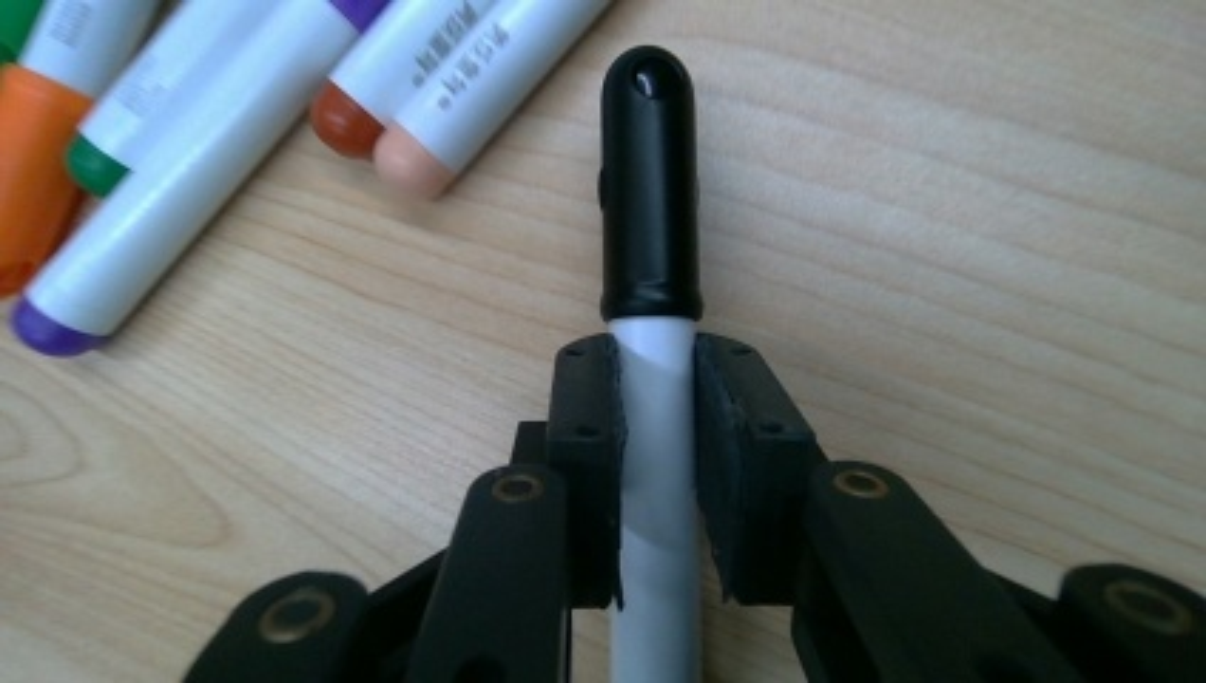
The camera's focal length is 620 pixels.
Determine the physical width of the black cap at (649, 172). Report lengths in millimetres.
14 mm.
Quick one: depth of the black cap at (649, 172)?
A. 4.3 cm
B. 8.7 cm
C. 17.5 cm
B
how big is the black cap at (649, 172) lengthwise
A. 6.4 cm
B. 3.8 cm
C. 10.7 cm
B
